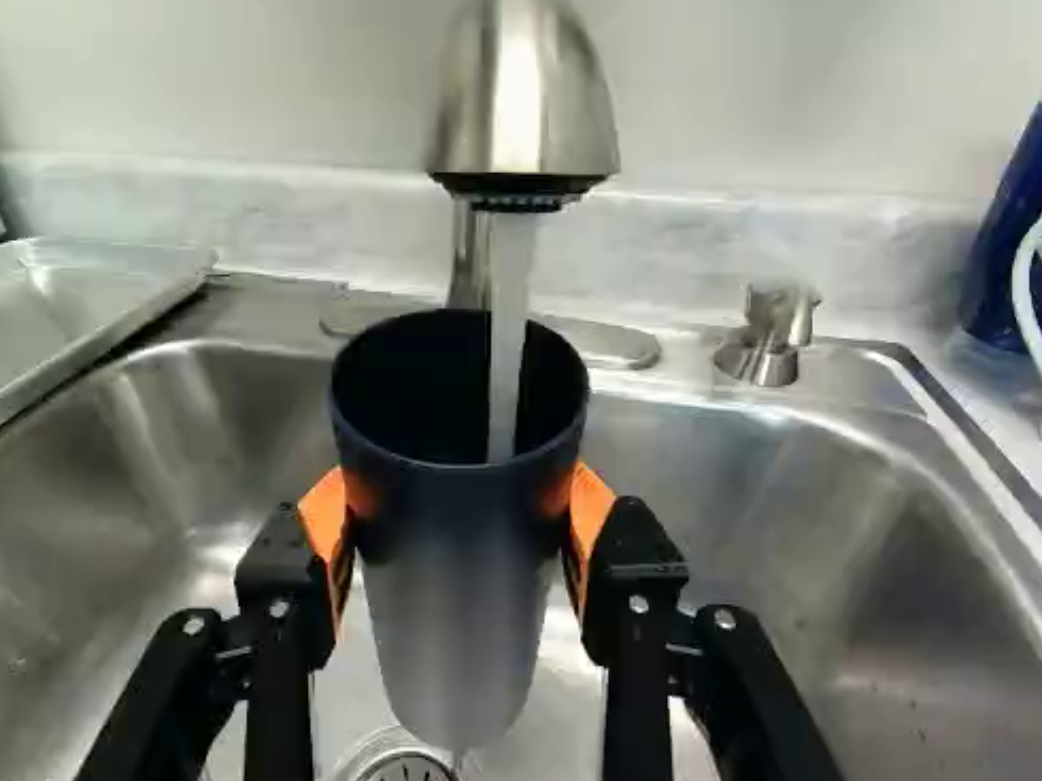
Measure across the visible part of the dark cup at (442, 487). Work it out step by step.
Real span ~ 14.4 cm
Edge pixels: (401, 720), (473, 311)
Span in pixels = sqrt((473 - 401)**2 + (720 - 311)**2) = 415 px
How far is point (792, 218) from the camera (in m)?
0.373
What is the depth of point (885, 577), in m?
0.288
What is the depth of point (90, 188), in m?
0.488
